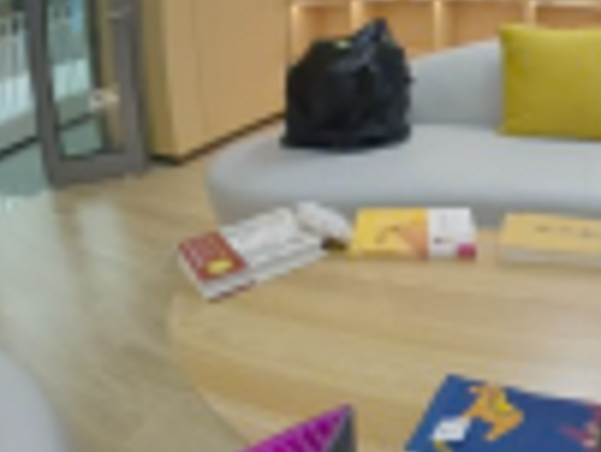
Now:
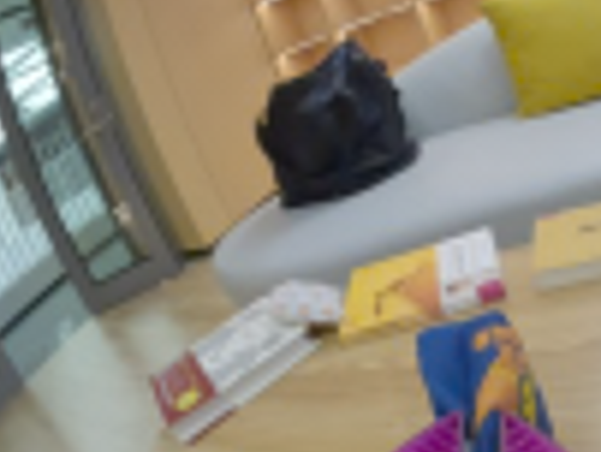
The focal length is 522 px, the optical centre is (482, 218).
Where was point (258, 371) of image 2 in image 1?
[281, 260]
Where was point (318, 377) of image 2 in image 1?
[326, 275]
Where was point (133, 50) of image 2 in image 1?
out of view
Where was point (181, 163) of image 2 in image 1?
[180, 72]
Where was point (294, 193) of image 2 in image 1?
[299, 136]
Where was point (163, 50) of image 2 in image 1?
out of view
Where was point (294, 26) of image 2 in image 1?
out of view
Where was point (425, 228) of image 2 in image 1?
[406, 197]
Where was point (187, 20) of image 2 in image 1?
out of view
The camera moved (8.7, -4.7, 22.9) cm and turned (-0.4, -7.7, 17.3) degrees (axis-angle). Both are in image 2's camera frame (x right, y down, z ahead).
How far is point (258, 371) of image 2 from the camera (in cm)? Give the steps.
In image 1: (281, 260)
Lens distortion: too large to triangulate
Estimated depth ≈ 54.7 cm
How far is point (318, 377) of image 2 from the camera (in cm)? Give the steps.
In image 1: (326, 275)
Lens distortion: too large to triangulate
Estimated depth ≈ 54.4 cm
